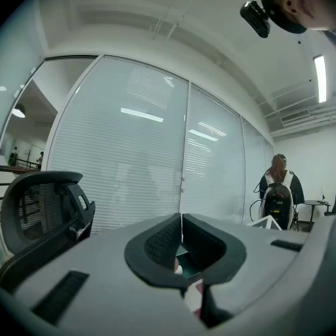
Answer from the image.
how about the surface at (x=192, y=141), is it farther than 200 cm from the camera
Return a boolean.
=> False
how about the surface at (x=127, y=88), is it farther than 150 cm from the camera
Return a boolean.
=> False
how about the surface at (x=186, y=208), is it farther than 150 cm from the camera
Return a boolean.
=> False
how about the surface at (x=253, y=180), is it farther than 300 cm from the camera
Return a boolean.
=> False
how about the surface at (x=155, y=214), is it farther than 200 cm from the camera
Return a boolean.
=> False
